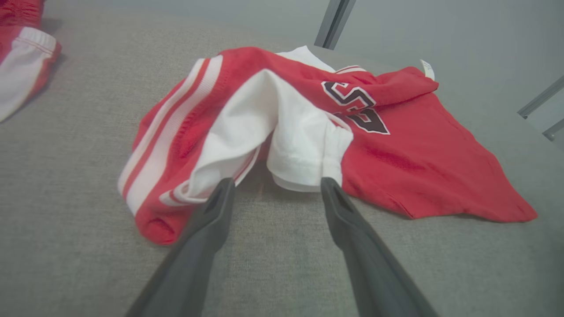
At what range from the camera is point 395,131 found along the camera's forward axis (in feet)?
0.773

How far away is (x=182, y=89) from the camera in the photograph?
13.3cm

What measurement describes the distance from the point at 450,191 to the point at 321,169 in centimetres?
15.0

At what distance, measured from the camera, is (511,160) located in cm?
30.4

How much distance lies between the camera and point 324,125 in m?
0.139

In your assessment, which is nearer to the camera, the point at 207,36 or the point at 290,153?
the point at 290,153

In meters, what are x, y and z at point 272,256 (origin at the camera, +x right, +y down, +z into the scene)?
(-0.005, 0.063, 0.132)

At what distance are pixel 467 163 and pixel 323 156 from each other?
0.205m

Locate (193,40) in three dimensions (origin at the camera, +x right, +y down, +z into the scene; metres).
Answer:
(-0.107, -0.138, 0.265)

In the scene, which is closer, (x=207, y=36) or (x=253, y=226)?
(x=253, y=226)

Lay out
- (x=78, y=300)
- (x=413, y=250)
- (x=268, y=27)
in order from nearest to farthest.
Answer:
(x=78, y=300) < (x=413, y=250) < (x=268, y=27)

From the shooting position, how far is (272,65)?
0.150 meters

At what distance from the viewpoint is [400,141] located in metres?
0.229

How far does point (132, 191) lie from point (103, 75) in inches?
5.37

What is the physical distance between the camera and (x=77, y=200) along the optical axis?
121mm

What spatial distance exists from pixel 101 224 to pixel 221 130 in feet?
0.278

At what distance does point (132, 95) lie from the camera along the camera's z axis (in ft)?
0.582

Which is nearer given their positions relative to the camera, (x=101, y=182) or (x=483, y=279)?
(x=101, y=182)

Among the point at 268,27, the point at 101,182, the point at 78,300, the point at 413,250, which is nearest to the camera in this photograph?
the point at 78,300

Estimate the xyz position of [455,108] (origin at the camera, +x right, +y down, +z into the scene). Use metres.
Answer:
(0.294, -0.076, 0.361)

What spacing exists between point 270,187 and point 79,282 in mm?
113

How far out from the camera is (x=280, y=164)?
124 millimetres

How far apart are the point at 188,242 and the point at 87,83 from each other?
0.619ft
